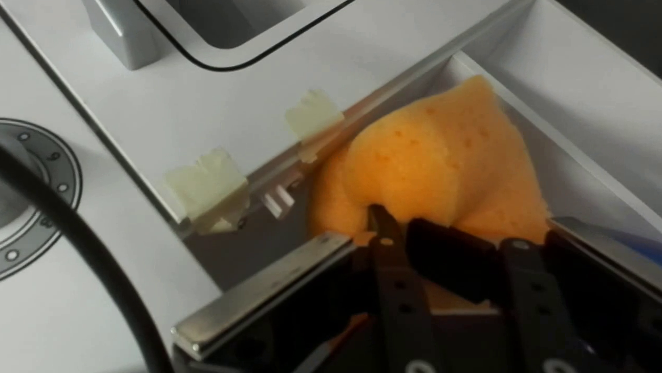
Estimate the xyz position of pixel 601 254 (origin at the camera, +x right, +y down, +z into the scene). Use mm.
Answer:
(77, 19, 110)

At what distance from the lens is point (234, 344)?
0.277ft

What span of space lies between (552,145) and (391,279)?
0.16m

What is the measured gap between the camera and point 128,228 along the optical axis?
11.9 cm

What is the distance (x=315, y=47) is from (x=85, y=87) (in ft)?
0.31

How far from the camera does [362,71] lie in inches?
7.10

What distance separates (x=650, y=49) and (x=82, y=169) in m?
0.40

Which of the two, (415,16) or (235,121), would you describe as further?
(415,16)

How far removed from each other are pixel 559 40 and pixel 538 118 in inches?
4.26

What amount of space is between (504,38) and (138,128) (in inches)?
11.17

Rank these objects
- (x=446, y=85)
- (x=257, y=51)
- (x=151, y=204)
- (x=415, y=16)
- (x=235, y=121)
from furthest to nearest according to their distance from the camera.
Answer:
(x=446, y=85) → (x=415, y=16) → (x=257, y=51) → (x=235, y=121) → (x=151, y=204)

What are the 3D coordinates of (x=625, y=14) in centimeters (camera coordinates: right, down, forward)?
(22.7, -13.3, 29.9)

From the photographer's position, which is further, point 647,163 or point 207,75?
point 647,163

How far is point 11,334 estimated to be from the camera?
0.10 metres

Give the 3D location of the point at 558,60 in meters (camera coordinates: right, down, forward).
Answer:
(0.170, -0.094, 0.288)

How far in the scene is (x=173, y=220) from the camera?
126 millimetres

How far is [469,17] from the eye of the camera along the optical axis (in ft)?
0.73

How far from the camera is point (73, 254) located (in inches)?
4.35

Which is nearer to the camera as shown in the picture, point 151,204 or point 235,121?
point 151,204

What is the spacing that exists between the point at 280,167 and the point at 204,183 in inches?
1.23

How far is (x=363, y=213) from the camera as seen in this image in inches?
6.28

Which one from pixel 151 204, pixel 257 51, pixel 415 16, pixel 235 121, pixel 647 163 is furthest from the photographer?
pixel 647 163

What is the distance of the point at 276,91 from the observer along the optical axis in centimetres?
16.1
